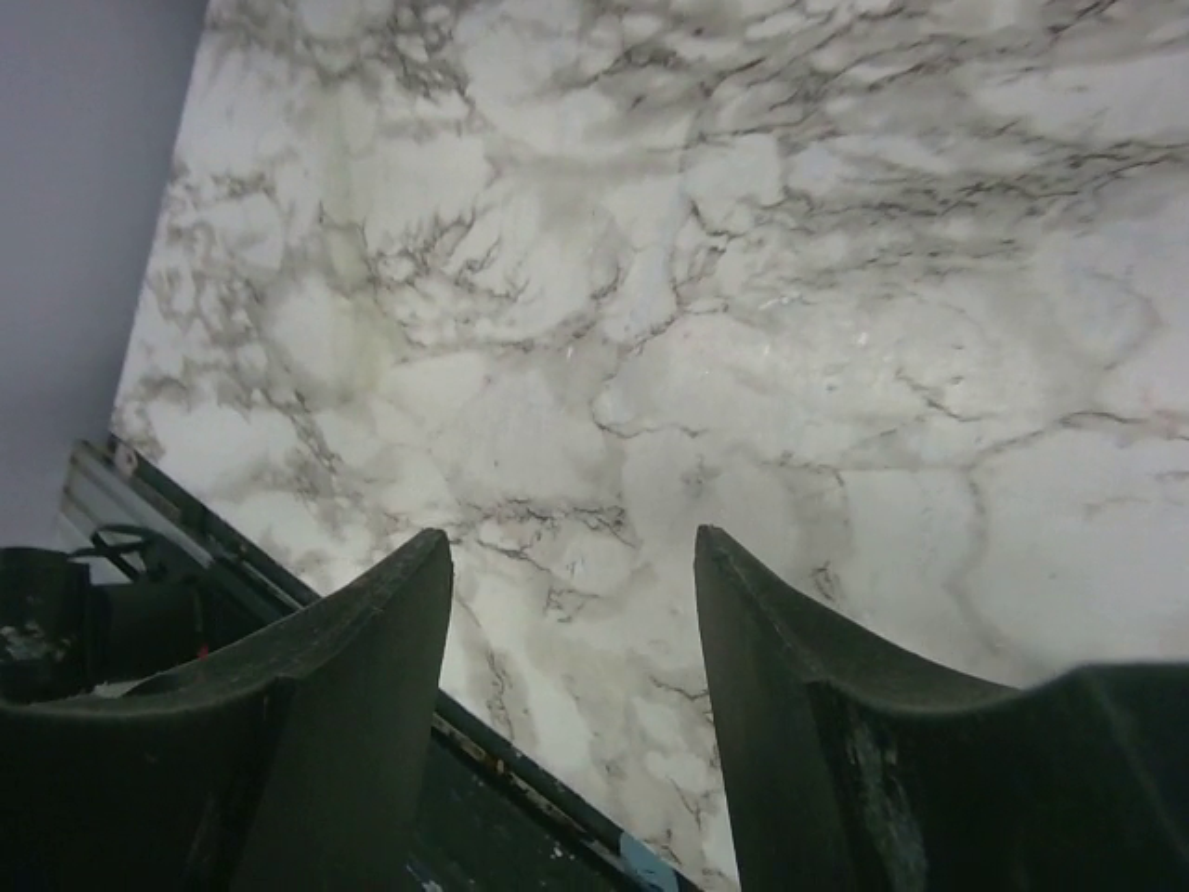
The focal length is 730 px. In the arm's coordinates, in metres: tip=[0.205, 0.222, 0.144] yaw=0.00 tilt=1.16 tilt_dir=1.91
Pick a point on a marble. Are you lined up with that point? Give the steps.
Marble: at (563, 283)
Spot straight below the gripper: (808, 557)
Error right in the picture ≈ -0.105 m
Error up in the picture ≈ 0.125 m
Picture right, in the arm's axes = (cos(yaw), sin(yaw)) = (cos(0.00), sin(0.00)) = (1.000, 0.000)
Picture up, in the arm's axes = (-sin(yaw), cos(yaw)) = (0.000, 1.000)
Move = error right × picture right + error up × picture up = -0.105 × (1.000, 0.000) + 0.125 × (0.000, 1.000) = (-0.105, 0.125) m
New position = tip + move = (0.205, 0.222) + (-0.105, 0.125) = (0.100, 0.347) m
Distance to move = √((-0.105)² + 0.125²) = 0.163 m
Lined up (within 0.02 m)? 0.163 ≥ 0.02, so no
